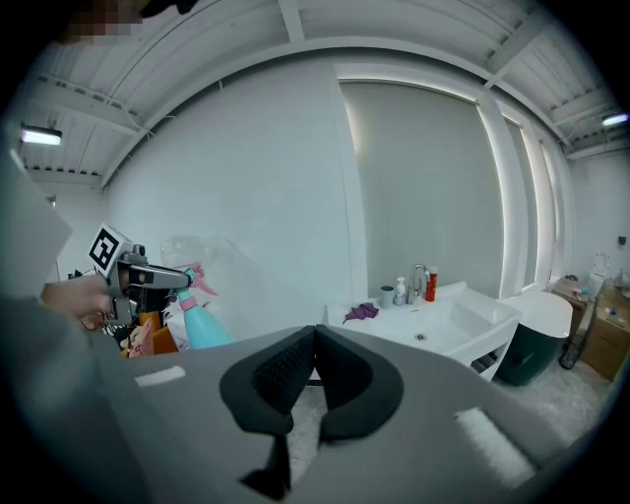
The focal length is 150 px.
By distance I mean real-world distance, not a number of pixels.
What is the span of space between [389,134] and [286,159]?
77.8cm

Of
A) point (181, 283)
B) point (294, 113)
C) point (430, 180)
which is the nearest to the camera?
point (181, 283)

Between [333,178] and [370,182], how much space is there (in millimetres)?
303

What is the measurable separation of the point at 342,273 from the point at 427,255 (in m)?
0.680

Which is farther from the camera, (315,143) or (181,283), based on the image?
(315,143)

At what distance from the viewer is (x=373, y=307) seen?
790 mm

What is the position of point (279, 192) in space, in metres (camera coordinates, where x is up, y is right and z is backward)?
(0.351, -0.215, -0.836)

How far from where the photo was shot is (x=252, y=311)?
0.952 metres

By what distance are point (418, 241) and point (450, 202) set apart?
1.398 feet

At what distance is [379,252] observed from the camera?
3.195ft

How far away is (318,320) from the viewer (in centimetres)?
91.0

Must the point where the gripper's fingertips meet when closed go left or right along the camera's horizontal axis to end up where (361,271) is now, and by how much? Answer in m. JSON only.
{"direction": "right", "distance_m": 0.278}

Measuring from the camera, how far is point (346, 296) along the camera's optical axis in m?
0.872

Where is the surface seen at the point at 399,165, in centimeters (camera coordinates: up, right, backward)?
(60.5, 59.1, -88.6)

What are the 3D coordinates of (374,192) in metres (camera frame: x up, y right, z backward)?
(0.399, 0.399, -0.927)

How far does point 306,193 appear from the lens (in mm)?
822

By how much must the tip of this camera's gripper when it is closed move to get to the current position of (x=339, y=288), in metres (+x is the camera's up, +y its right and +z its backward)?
(-0.171, 0.149, -0.765)

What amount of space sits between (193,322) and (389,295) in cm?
84.8

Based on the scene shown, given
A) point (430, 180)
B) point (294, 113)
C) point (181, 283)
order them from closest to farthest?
point (181, 283) → point (294, 113) → point (430, 180)

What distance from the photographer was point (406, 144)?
856mm

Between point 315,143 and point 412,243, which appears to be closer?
point 315,143

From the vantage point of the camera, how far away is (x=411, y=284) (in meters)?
0.766

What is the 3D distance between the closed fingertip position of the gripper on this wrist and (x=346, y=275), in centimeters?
77.9

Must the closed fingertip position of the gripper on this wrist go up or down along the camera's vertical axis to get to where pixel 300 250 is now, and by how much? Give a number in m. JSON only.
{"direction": "up", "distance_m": 0.059}

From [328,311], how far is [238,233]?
2.414 feet

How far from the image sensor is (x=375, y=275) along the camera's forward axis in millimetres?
995
